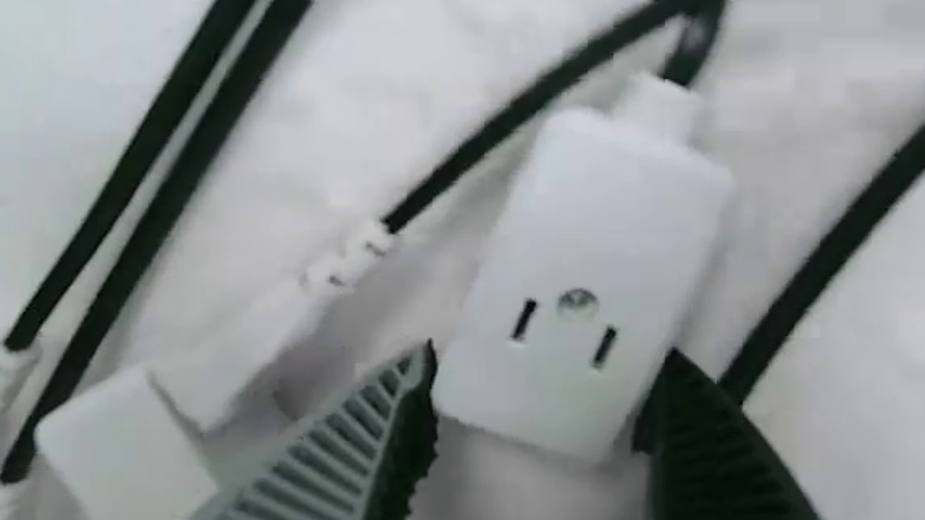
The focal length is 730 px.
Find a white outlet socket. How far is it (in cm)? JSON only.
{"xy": [591, 265], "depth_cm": 9.8}
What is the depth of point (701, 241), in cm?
9.6
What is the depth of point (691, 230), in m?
0.096
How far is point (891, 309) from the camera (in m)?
0.116
